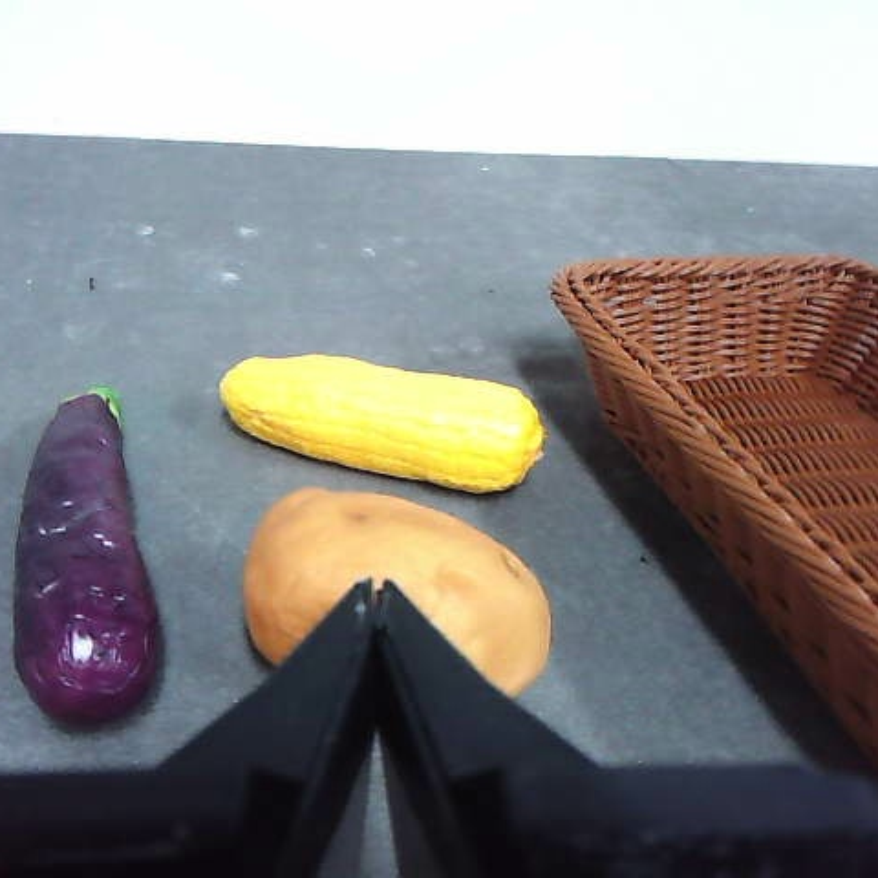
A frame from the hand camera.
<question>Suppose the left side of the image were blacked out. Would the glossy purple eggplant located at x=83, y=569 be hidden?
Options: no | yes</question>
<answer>yes</answer>
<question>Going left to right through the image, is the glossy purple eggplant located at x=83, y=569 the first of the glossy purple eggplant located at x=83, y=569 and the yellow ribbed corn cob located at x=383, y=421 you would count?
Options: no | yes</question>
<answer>yes</answer>
